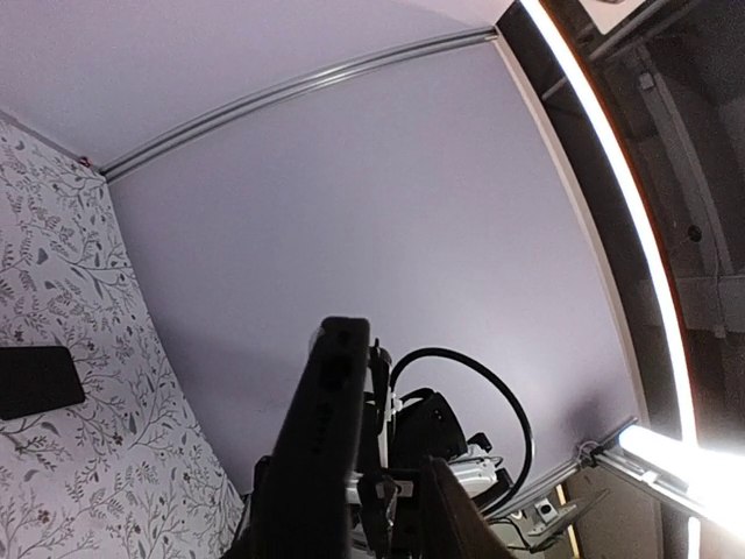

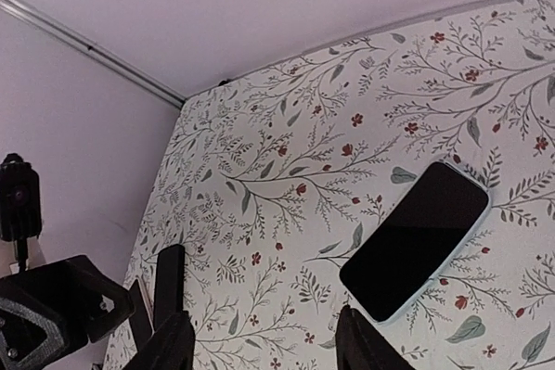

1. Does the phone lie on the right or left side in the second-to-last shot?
left
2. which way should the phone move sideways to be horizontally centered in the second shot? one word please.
left
